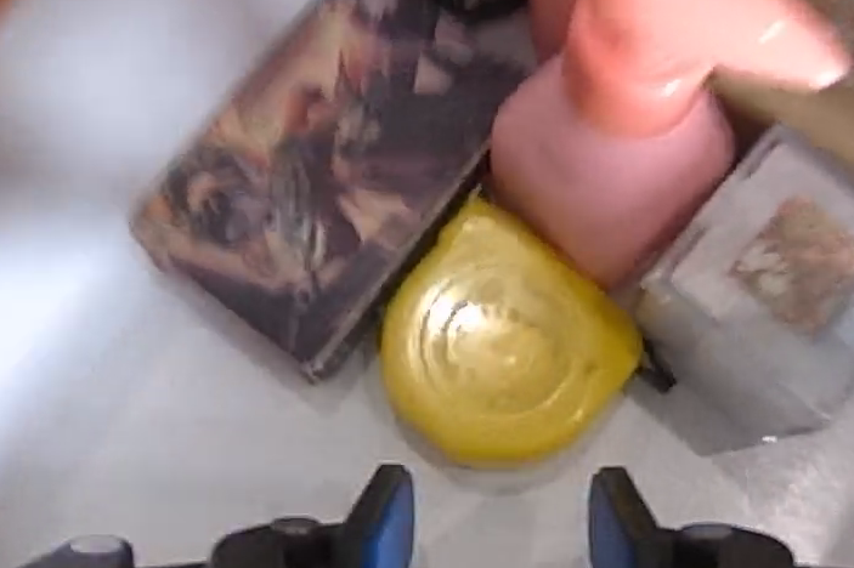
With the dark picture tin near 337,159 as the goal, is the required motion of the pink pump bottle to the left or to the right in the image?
left

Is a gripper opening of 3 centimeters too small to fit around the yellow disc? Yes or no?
yes

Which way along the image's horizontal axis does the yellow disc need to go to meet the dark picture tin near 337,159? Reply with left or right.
left

